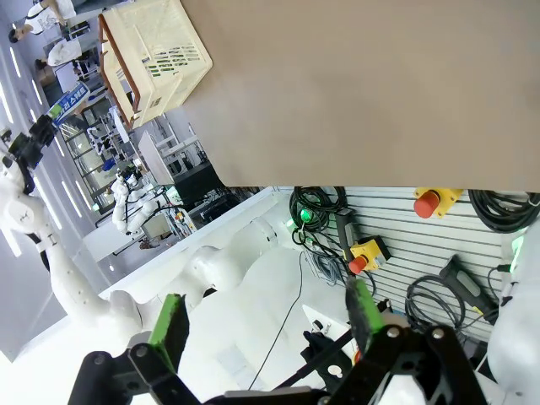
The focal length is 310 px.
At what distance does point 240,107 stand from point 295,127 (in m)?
0.192

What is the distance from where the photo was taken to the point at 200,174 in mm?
3020

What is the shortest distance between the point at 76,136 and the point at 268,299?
20.299 feet

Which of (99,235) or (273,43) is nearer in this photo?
(273,43)

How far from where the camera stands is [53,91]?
589.4 cm

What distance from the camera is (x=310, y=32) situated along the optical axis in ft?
1.327

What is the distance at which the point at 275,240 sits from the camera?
3.199ft

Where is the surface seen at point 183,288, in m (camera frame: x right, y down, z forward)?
(-0.256, 0.240, 0.873)

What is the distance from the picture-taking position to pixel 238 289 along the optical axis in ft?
6.793

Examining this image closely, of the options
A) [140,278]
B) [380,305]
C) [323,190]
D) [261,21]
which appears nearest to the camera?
[261,21]

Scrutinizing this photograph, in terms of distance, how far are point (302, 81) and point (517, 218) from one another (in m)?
0.436

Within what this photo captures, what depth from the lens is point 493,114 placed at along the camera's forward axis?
0.259 m

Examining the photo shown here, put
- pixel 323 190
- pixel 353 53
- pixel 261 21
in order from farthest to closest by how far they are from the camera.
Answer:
1. pixel 323 190
2. pixel 261 21
3. pixel 353 53

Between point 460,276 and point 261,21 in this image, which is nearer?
point 261,21

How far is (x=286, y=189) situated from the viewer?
1048mm

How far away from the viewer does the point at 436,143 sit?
347mm

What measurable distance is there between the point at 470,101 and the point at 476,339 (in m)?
0.661

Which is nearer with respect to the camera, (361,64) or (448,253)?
(361,64)

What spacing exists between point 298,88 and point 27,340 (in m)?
2.993

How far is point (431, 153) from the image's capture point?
1.190 feet

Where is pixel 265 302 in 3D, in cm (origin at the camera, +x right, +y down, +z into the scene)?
(-2.4, 68.6, 217.4)

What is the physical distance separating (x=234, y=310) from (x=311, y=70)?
1.885 meters

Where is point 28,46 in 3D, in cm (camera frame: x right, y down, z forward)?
(-613.7, -414.7, 518.8)
